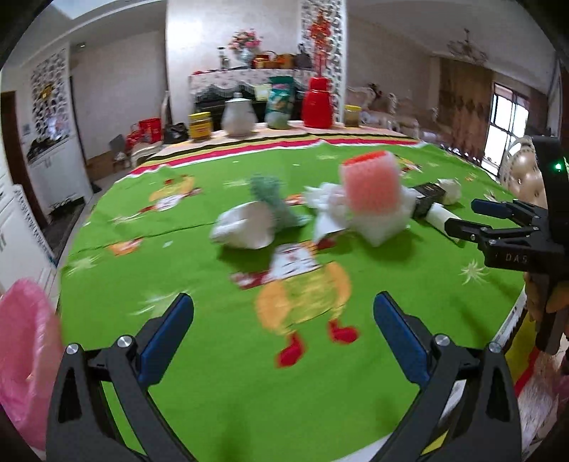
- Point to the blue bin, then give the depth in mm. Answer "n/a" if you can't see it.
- n/a
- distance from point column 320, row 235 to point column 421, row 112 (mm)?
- approx. 5265 mm
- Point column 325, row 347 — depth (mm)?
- approx. 162 mm
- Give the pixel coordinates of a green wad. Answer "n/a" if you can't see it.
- column 273, row 199
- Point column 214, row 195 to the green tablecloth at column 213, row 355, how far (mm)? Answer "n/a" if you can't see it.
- approx. 283 mm
